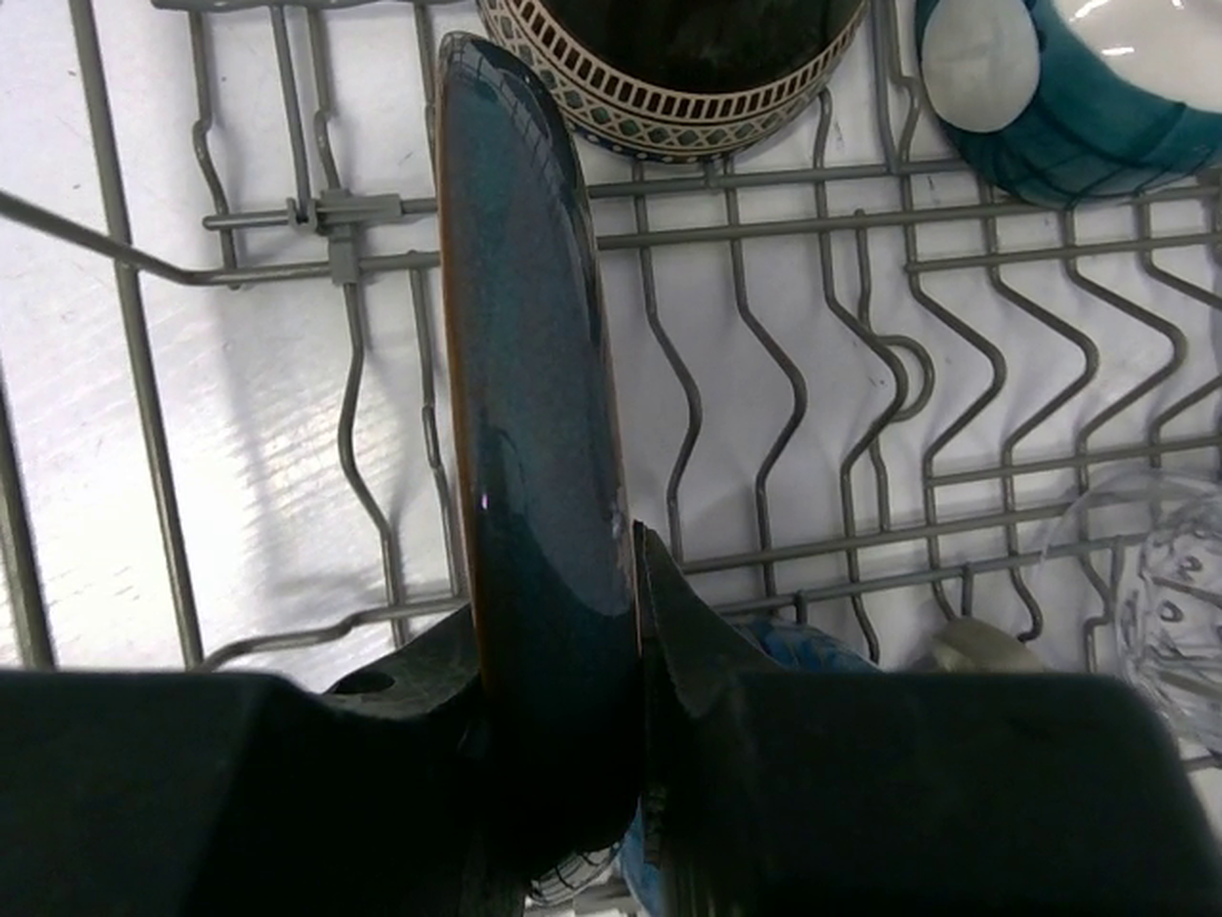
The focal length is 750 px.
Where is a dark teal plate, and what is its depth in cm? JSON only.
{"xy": [541, 482], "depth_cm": 8.1}
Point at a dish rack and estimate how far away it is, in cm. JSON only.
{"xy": [884, 362], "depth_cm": 24.5}
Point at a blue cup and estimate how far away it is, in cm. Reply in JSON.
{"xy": [1072, 100], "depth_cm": 19.4}
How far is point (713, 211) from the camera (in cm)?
23.2
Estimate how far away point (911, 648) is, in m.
0.250
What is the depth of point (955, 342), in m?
0.249
